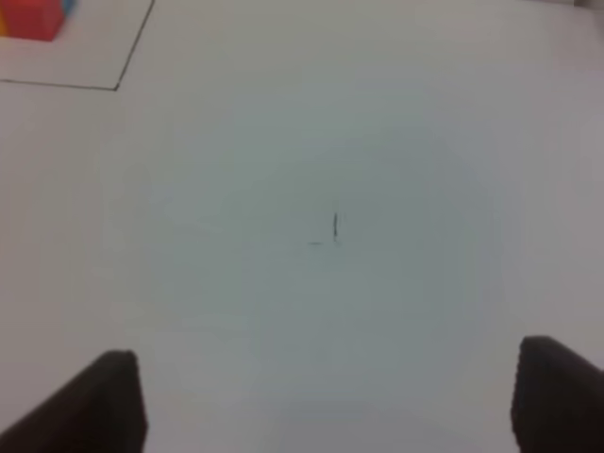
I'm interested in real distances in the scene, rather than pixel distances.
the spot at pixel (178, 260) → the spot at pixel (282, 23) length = 31 cm
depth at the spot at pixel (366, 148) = 50 cm
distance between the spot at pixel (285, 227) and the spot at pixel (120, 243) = 12 cm
